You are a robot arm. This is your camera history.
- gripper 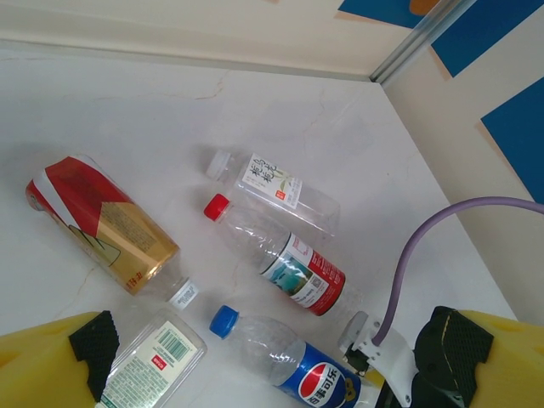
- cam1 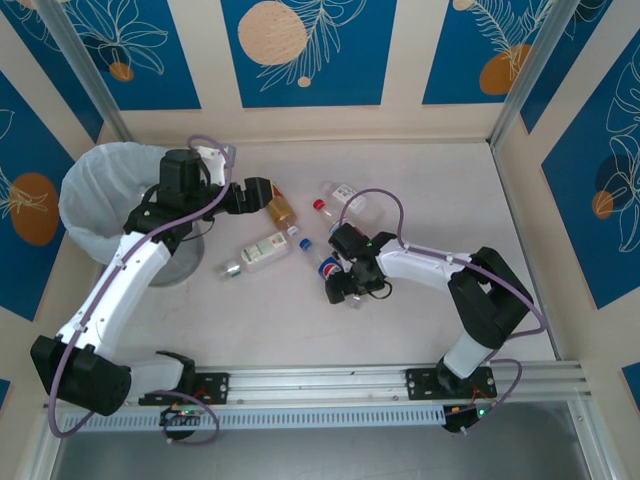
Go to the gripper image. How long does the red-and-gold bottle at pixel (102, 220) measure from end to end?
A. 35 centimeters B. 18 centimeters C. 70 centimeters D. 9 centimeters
B
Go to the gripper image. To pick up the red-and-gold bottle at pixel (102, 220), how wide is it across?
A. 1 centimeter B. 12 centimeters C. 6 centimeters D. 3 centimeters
C
